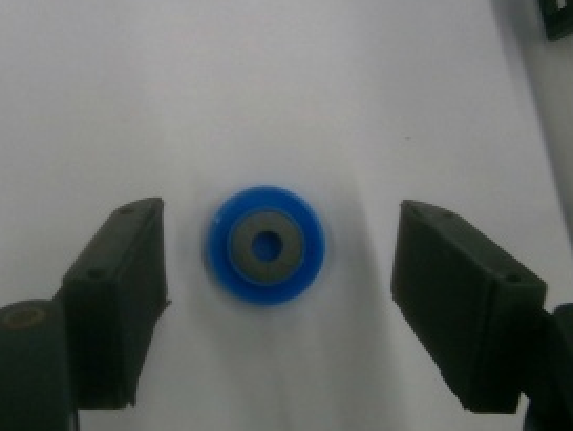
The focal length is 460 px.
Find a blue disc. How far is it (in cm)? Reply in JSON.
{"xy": [267, 278], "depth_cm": 11.2}
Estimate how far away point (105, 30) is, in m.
0.122
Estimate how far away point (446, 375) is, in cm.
7.7
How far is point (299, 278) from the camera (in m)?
0.113
